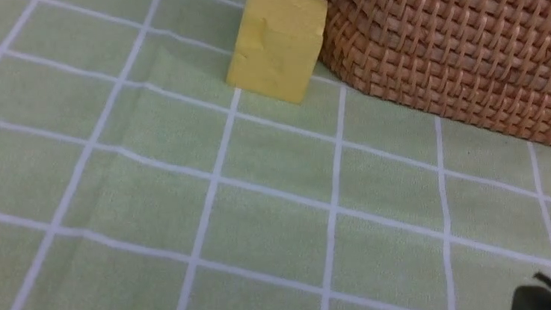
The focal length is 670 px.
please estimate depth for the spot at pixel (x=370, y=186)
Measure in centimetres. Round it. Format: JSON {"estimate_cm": 27}
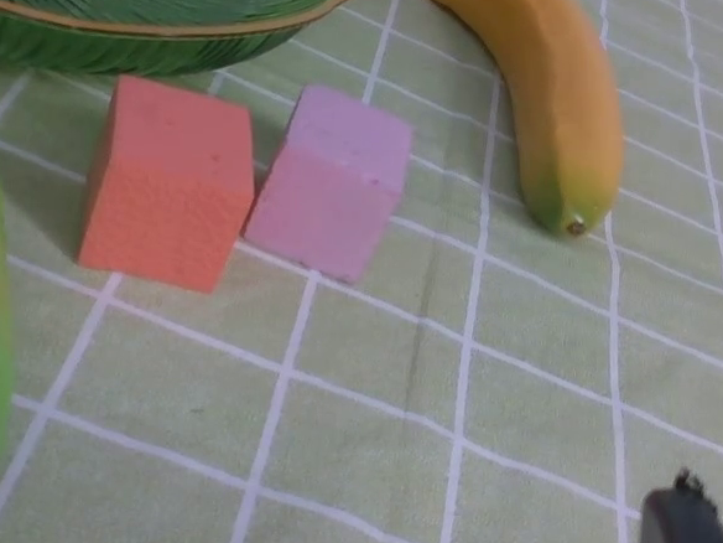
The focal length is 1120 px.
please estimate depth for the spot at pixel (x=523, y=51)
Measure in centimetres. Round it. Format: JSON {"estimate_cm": 42}
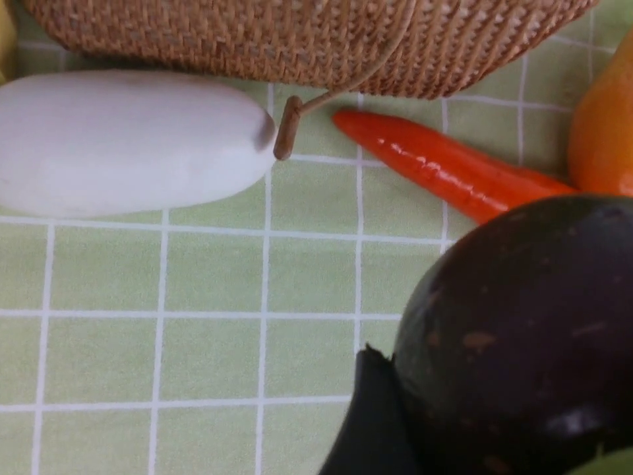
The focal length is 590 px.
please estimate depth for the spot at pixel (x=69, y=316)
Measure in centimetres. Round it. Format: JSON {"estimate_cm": 26}
